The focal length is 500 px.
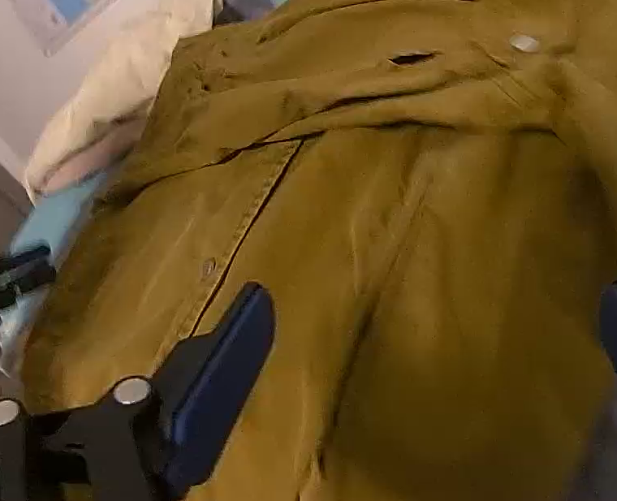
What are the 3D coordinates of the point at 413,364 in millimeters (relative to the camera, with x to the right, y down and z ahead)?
(38, 44, 185)

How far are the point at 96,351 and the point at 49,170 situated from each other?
43.5 cm

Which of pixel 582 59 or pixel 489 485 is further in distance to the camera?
pixel 582 59

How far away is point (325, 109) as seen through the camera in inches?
11.50

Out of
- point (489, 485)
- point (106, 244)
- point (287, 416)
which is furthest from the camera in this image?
point (106, 244)

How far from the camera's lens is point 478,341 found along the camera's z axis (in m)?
0.174

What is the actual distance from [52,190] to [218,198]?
495mm

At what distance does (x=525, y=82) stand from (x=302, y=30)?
210 millimetres

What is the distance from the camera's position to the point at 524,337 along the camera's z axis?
0.165 metres

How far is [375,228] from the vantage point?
9.10 inches

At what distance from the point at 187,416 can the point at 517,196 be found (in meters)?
0.164

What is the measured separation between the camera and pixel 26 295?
18.25 inches

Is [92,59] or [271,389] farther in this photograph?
[92,59]

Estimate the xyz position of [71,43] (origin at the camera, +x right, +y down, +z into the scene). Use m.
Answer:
(-0.490, -0.369, 0.846)

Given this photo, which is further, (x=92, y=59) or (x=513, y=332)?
(x=92, y=59)

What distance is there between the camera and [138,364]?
0.927 ft

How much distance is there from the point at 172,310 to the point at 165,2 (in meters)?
0.546

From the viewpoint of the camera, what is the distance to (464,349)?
176mm

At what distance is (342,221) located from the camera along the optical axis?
9.74 inches

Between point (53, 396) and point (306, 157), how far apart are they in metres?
0.260

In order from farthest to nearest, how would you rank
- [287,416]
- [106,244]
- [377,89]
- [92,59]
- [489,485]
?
[92,59]
[106,244]
[377,89]
[287,416]
[489,485]

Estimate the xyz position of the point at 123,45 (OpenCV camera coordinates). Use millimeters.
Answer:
(-250, -245, 576)

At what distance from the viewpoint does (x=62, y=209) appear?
654 millimetres
